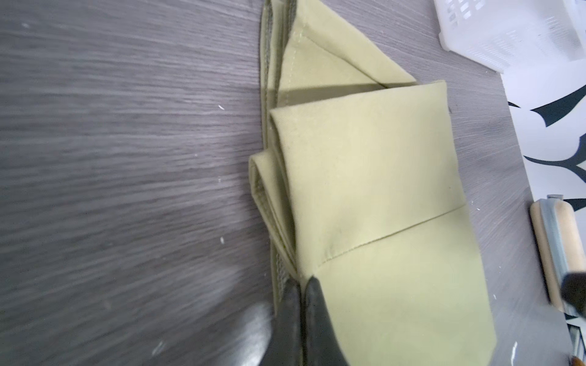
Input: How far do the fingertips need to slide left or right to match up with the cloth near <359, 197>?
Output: 3.5 centimeters to the right
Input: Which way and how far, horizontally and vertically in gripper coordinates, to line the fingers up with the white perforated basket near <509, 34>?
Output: 24.8 centimeters to the right, 11.8 centimeters up
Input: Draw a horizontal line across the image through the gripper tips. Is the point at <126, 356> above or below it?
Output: Below
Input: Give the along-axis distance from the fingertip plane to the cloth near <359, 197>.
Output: Around 3.6 centimeters
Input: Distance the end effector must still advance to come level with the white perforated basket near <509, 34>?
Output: Around 21.7 centimeters
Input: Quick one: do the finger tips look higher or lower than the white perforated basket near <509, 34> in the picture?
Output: Lower
